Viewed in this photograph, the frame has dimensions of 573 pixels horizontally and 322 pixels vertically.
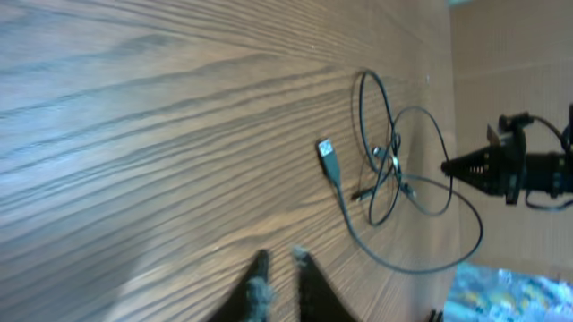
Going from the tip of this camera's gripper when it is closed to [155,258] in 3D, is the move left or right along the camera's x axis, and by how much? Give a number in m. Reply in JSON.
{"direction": "left", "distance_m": 0.066}

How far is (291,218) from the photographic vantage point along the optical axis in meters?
0.236

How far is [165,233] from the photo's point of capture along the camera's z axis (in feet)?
0.496

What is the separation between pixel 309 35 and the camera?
26.0cm

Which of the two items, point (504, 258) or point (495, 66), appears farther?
point (504, 258)

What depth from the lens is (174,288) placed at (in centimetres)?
15.4

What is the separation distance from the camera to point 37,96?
0.111 m

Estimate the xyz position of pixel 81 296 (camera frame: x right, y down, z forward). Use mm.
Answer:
(-87, 57, 121)

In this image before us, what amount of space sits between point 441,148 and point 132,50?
2.397 ft

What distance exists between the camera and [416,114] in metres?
0.539

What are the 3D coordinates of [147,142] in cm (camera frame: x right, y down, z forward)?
(-7.0, -0.9, 14.4)

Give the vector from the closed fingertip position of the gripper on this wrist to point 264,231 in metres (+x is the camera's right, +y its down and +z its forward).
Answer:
(-0.015, 0.017, 0.115)

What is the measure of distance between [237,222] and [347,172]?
0.162 meters

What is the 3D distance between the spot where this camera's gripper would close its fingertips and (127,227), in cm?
8.5

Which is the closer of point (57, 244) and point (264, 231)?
point (57, 244)

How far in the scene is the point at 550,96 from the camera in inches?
29.46

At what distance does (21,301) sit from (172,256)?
0.060 metres

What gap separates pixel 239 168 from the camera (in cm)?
19.3

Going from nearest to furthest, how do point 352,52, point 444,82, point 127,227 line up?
point 127,227 → point 352,52 → point 444,82

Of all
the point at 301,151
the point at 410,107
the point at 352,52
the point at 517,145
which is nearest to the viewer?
the point at 301,151

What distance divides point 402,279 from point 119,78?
47.2 cm

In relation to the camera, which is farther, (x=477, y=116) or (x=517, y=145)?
(x=477, y=116)

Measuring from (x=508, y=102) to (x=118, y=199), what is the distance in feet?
3.202

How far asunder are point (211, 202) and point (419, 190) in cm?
47.1

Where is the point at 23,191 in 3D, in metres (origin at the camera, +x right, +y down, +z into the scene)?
(-0.098, 0.011, 0.108)

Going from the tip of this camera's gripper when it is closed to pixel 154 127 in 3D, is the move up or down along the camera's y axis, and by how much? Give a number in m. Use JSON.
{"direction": "up", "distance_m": 0.051}

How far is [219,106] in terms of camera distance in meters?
0.181
